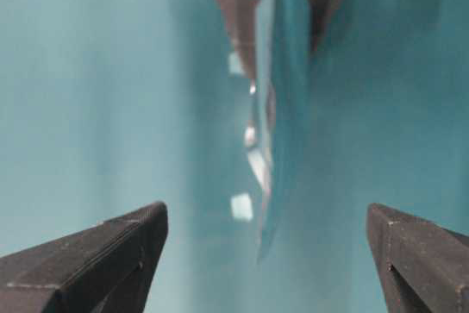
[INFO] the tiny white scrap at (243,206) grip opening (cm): 1.4
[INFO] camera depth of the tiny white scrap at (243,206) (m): 0.360
